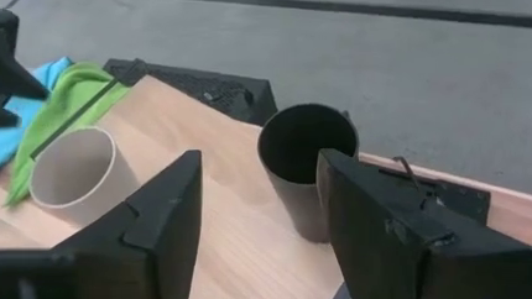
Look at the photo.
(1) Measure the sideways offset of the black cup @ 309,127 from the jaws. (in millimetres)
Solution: right: 64
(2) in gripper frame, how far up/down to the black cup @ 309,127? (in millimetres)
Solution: down: 91
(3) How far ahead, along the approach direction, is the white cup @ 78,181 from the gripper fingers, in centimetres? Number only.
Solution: 26.8
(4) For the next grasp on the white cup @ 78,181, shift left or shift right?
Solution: left
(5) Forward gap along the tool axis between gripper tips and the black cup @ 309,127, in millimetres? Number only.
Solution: 218
